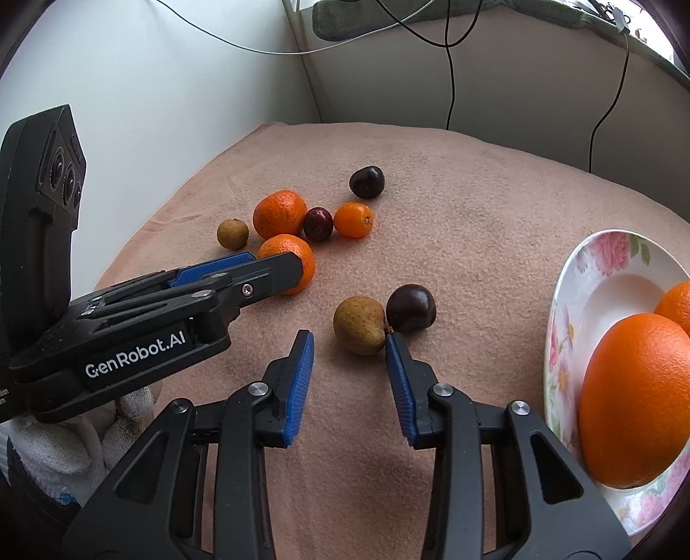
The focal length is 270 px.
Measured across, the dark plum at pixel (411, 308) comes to 2.6 cm.
